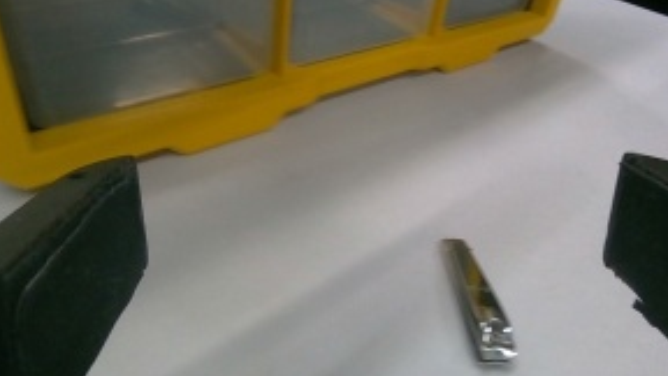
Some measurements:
- the nail clipper located at x=481, y=298 grasp width: 0.013 m
